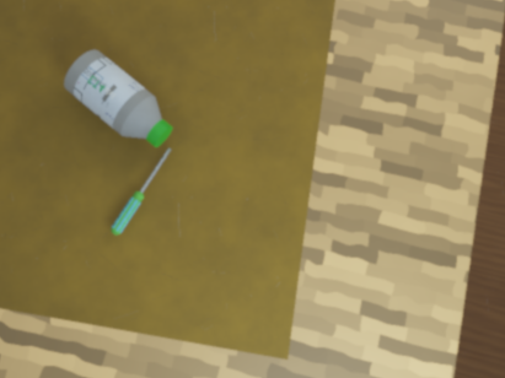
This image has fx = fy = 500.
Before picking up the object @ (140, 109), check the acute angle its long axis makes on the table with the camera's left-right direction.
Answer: 39°
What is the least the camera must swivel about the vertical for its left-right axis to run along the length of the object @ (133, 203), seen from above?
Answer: 59°
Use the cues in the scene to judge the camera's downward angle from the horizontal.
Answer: 81°
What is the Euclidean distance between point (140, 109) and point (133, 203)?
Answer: 11 cm
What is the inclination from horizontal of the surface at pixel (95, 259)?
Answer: 0°
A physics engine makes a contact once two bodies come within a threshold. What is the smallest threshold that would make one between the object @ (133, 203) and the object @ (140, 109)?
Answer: 1 cm
